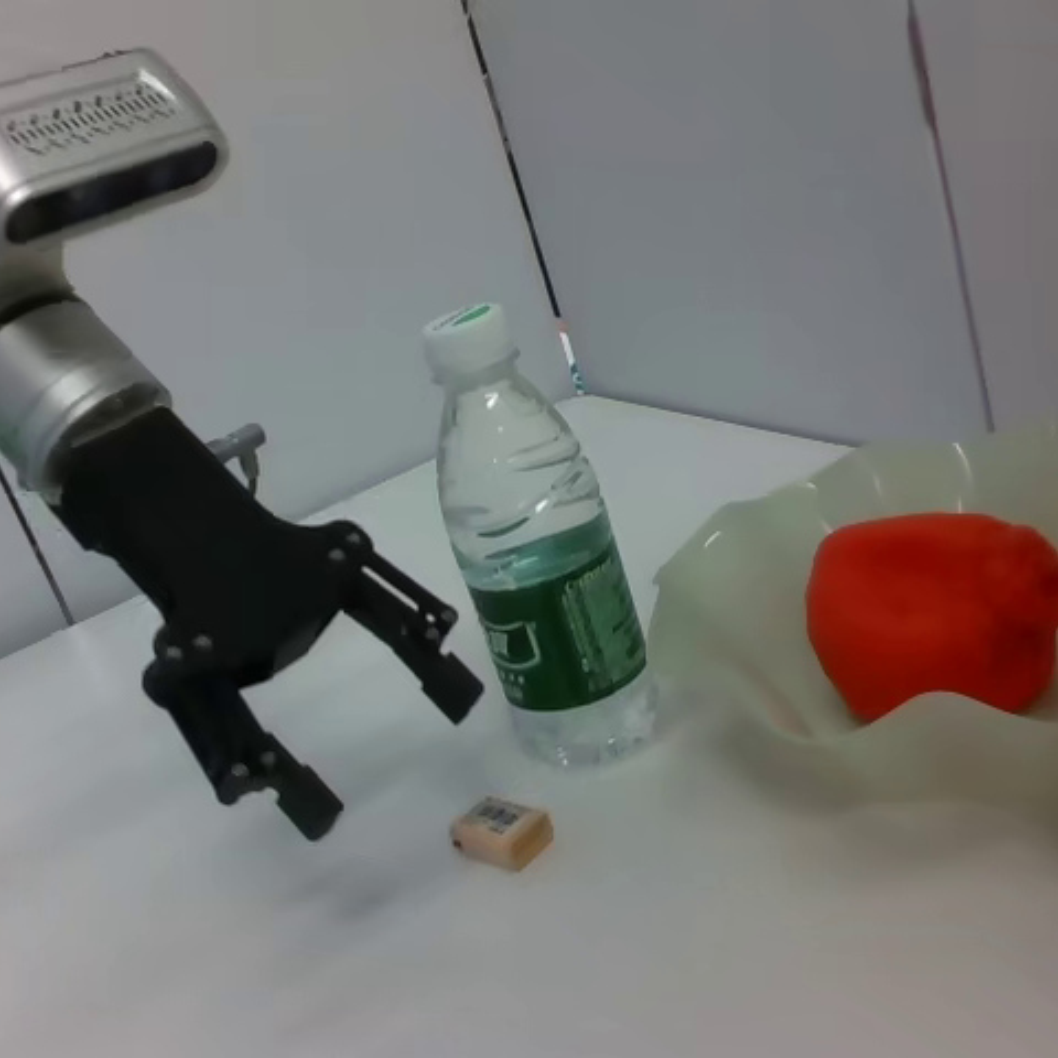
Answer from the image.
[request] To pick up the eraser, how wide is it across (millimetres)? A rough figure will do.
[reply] 24
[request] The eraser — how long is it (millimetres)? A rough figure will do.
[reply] 35
